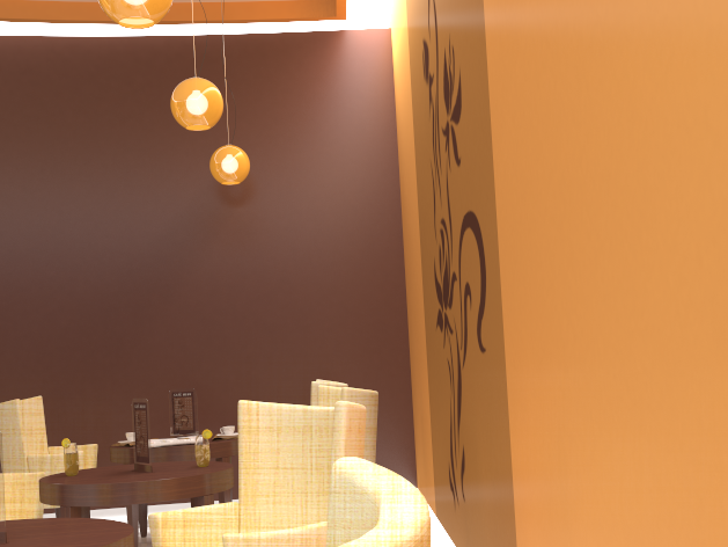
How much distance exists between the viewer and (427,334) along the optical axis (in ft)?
21.4

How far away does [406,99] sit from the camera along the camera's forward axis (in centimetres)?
721

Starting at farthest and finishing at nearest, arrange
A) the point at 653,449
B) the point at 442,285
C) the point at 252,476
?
the point at 442,285 > the point at 252,476 > the point at 653,449

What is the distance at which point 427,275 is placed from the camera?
6.32m

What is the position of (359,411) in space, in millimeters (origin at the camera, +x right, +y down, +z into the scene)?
(-14, 406, 2996)

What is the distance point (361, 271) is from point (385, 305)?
33 cm

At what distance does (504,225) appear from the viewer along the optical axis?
3.47 m

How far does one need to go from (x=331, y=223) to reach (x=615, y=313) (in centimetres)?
616

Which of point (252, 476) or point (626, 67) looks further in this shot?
point (252, 476)

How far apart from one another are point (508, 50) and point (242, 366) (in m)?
5.26

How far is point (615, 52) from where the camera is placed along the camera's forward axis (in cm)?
207

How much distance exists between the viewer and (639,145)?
76.2 inches

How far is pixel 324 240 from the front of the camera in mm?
8224

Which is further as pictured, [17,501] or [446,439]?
[446,439]

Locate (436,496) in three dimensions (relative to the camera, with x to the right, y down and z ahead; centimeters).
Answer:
(46, 141, 644)

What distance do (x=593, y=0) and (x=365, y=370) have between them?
610 centimetres

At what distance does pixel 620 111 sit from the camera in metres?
2.05

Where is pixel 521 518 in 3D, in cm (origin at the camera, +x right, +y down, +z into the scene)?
(53, 82, 340)

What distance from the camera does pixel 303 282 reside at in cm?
819

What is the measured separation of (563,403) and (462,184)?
1944 mm

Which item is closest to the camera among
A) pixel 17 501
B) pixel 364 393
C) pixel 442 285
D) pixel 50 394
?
pixel 364 393

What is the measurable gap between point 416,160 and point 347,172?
5.38 ft

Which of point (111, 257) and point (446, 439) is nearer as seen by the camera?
point (446, 439)
